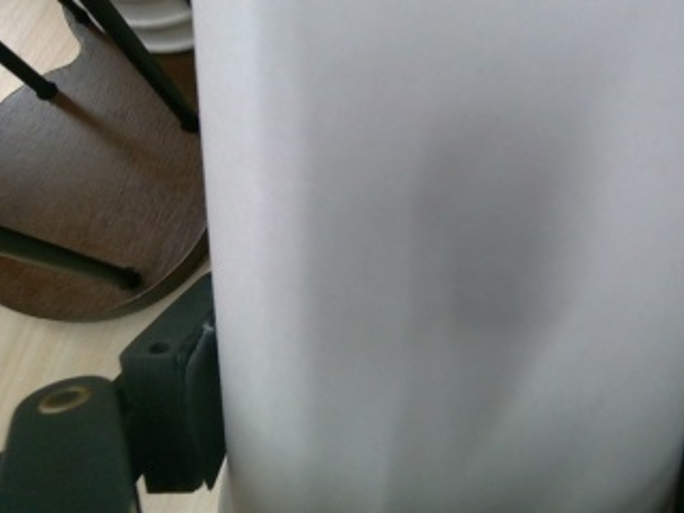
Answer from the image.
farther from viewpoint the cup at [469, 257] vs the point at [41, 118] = point at [41, 118]
